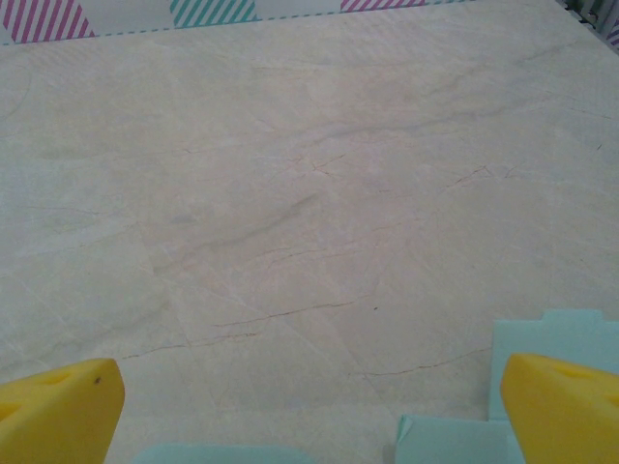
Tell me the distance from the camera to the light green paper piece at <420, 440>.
13.5 cm
